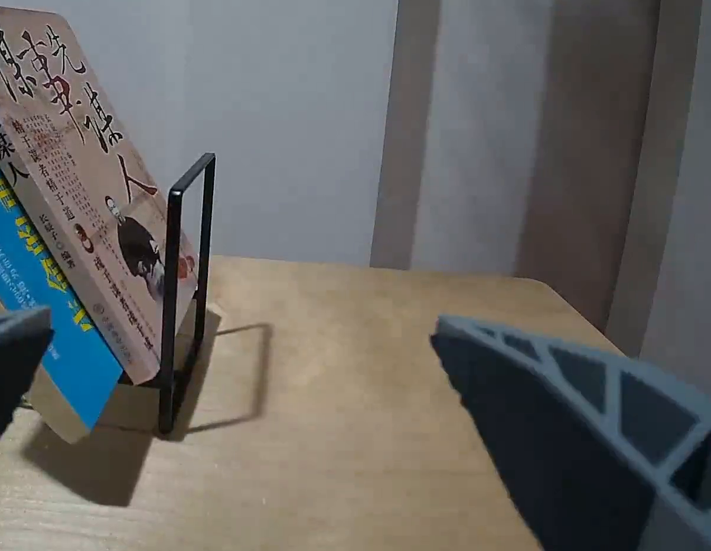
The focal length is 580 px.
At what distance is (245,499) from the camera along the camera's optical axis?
291 millimetres

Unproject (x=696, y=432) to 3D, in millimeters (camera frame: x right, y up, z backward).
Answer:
(42, -20, -75)

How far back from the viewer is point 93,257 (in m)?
0.28

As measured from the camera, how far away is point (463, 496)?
0.32 meters

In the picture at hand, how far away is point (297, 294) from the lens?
524 millimetres

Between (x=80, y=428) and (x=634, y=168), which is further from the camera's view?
(x=634, y=168)

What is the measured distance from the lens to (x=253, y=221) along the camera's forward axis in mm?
1433

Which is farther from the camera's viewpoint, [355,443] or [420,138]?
[420,138]

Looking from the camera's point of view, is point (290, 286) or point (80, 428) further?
point (290, 286)

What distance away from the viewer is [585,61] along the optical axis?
1.59m

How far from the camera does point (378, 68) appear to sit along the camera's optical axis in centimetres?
133.0

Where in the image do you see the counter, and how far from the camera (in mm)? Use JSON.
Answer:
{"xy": [311, 512], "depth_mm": 290}

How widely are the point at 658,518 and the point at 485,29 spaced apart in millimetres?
1629

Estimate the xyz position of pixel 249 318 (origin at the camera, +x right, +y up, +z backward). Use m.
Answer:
(-0.082, -0.038, -0.468)

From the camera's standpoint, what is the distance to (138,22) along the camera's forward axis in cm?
135.6

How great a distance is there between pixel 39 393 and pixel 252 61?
1.19 meters

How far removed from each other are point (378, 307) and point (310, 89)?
0.94m

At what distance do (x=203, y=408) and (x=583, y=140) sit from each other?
157.4 cm
